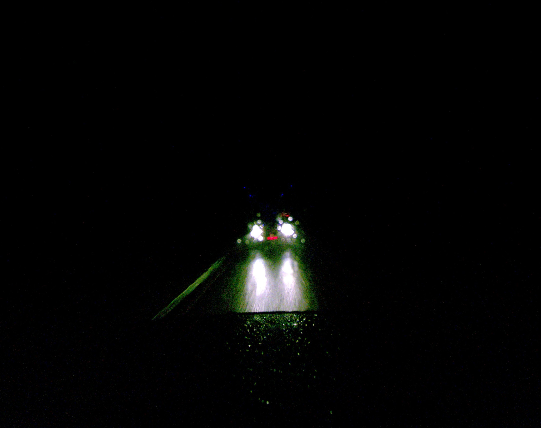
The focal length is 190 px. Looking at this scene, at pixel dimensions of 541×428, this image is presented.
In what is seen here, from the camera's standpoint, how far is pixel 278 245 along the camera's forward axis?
948 cm

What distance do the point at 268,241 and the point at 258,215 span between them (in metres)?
70.0

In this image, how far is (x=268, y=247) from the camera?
9.84 meters

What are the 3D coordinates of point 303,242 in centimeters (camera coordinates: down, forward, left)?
(153, 1125, -190)

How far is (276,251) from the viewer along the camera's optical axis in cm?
872

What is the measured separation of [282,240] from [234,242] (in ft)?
11.4

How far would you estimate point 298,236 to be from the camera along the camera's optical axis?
14076mm

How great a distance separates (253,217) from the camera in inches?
2587

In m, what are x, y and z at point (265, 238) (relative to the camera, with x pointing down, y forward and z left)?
(1.09, 9.30, 0.30)

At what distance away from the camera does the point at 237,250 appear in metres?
9.33

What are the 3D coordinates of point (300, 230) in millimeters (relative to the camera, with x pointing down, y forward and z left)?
(1452, 19404, -2902)

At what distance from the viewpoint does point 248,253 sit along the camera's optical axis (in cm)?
866

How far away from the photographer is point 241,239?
13.1 meters

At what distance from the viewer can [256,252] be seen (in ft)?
29.3
